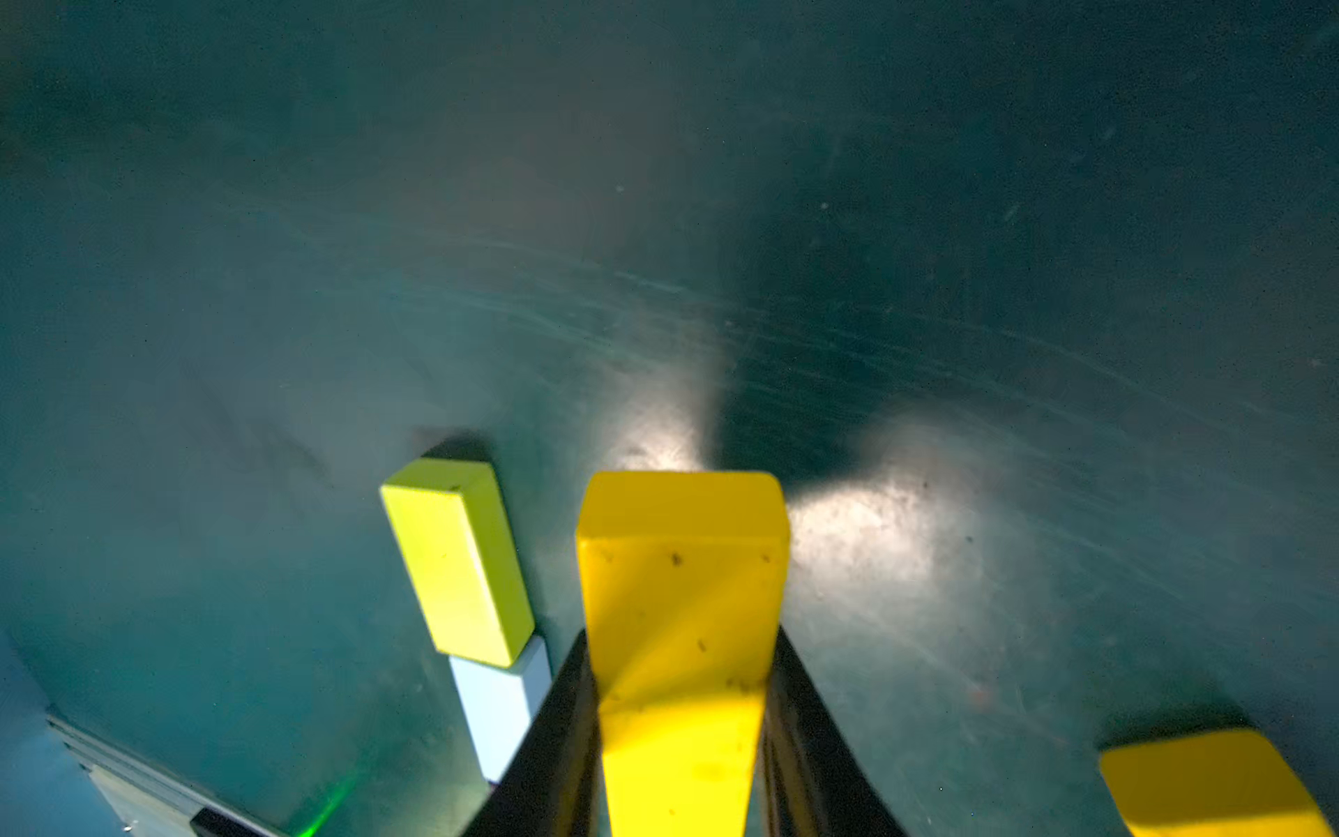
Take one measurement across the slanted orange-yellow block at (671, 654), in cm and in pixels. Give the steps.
Actual size ≈ 3.0 cm
Opposite edges: (590, 654), (773, 654)
Size in the image = 773 - 590 = 183 px
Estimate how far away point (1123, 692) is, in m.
0.10
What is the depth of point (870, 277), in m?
0.09
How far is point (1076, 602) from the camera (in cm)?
9.6
